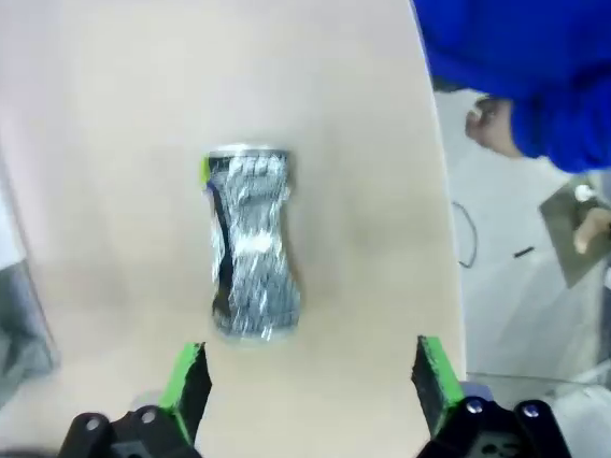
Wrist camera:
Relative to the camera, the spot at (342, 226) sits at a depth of 244 millimeters.
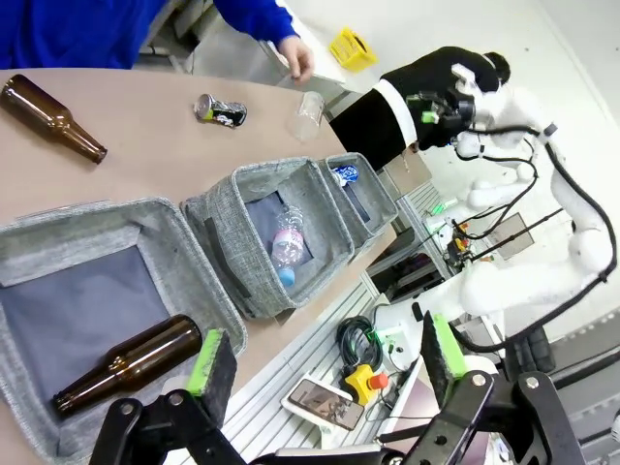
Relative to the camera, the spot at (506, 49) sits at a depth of 2479 millimeters.
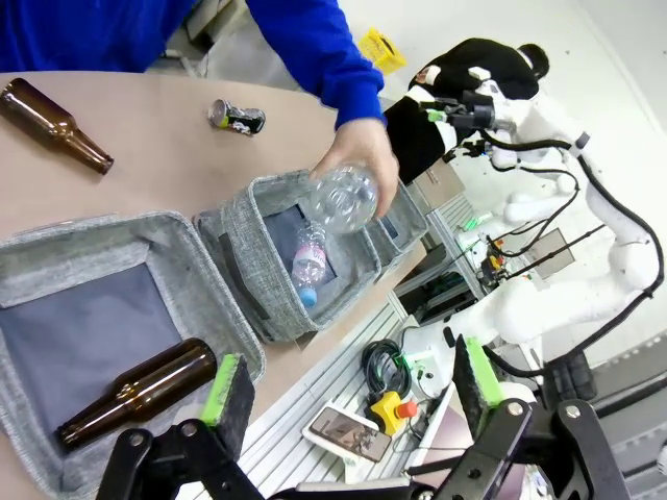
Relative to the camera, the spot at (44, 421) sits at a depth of 259 millimeters.
